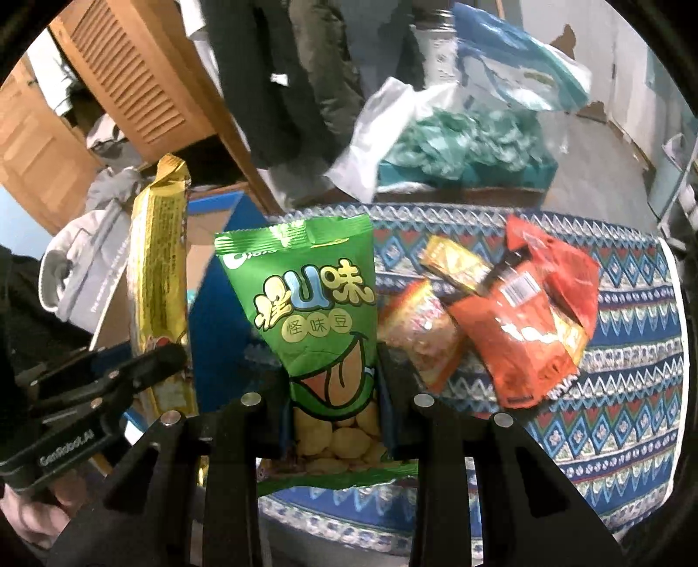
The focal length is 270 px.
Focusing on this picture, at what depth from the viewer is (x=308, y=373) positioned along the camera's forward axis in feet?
0.297

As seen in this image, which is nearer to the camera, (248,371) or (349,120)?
(248,371)

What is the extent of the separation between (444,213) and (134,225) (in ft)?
1.071

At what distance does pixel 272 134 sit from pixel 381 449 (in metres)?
0.600

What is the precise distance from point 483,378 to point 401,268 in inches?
6.36

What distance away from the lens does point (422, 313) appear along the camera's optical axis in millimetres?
245

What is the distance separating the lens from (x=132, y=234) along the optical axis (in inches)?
4.88

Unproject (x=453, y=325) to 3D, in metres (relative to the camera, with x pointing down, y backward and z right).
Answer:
(0.040, -0.235, 0.109)

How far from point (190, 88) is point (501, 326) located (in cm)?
81.8

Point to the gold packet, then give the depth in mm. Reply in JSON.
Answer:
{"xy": [159, 284], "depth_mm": 131}

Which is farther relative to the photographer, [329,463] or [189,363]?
[189,363]

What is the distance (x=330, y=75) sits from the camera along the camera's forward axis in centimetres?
36.9

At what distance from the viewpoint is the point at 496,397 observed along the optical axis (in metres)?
0.224

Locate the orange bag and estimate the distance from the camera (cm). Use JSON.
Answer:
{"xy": [519, 345], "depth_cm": 17.2}

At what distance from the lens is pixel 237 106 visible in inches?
18.65

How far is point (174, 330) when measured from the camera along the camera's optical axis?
137 mm

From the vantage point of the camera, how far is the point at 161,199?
5.05 inches

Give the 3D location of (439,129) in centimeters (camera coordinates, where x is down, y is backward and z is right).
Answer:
(-25.0, -36.7, 16.6)

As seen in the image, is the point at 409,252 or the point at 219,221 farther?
the point at 219,221
